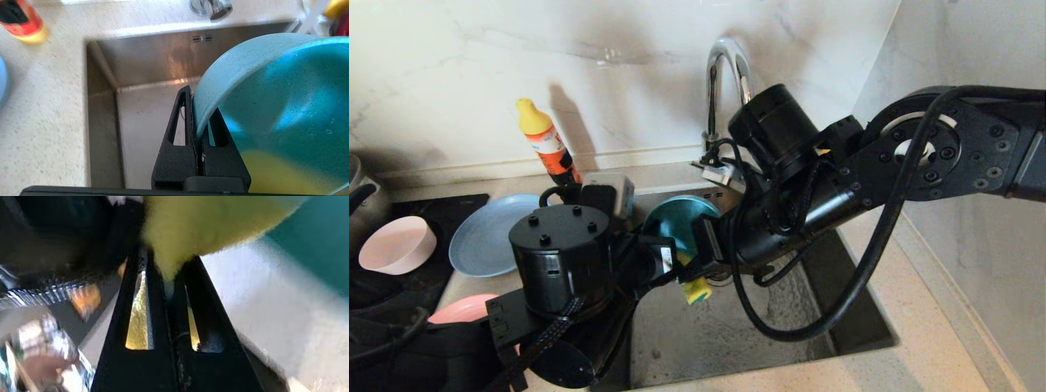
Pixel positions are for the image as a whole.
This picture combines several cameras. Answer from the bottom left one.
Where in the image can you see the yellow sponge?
[198,196]

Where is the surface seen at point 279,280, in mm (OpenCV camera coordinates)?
(89, -12, 322)

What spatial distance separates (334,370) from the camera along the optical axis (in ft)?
1.04

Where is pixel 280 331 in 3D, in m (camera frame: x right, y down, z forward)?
(0.093, 0.032, 0.338)

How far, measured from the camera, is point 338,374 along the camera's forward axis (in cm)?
31.5

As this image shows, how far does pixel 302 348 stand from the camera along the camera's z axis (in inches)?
12.95

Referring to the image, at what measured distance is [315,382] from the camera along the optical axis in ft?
1.09

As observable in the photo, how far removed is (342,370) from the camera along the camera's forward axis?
1.020ft

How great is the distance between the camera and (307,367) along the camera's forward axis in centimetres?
33.3

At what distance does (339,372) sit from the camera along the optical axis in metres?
0.32

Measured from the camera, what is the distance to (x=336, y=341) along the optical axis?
0.30 metres
